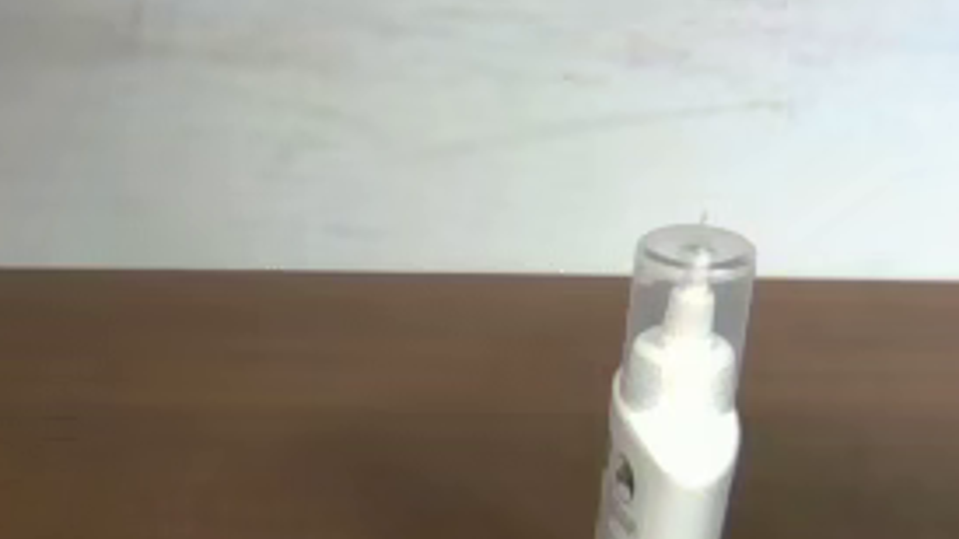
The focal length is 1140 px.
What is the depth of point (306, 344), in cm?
56.1
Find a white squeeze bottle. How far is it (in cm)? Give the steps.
Pixel: (677, 432)
Edge pixels: (607, 466), (729, 480)
Size in the image = √((729 - 607)² + (480 - 466)²) = 123 px
Actual size ≈ 3.2 cm
Distance from the camera = focal length × actual size / size in the image = 1140 × 3.2 / 123 = 29.7 cm
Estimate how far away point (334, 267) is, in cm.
64.1
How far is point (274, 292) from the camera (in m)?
0.62
